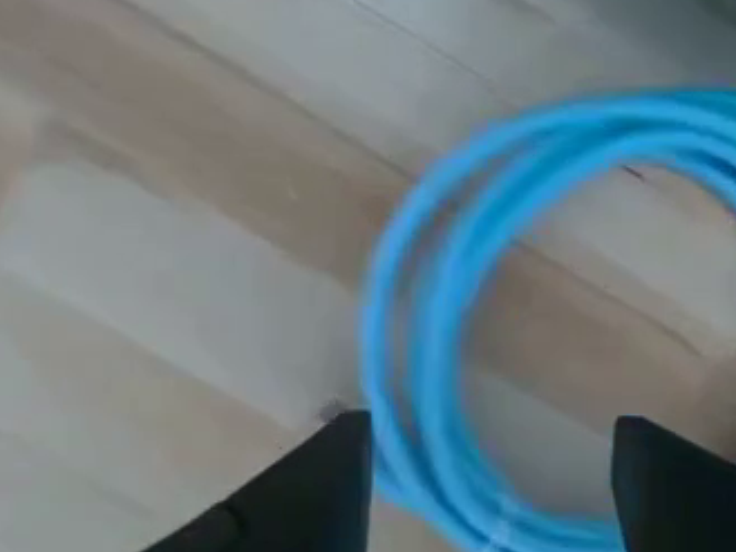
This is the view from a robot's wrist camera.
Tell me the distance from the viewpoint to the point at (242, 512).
~0.072 meters
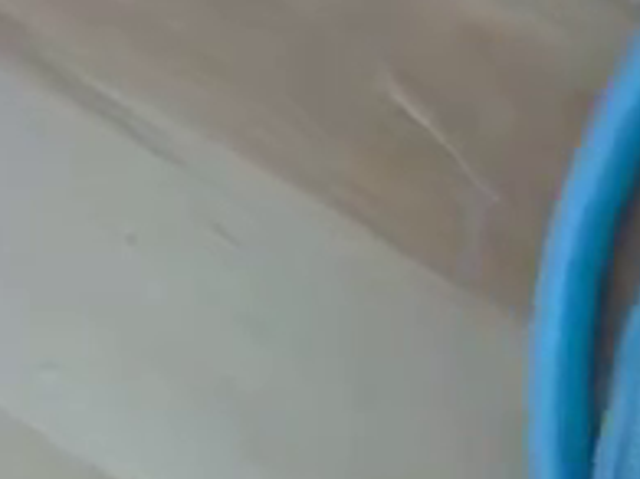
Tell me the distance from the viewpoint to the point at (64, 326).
~0.139 meters
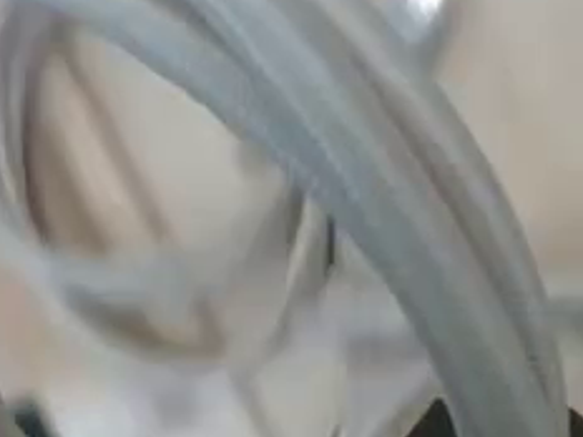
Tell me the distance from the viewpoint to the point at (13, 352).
~0.328 meters
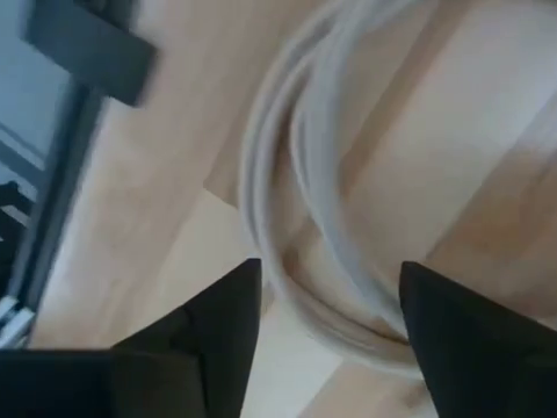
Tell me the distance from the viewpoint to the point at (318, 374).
~0.164 meters
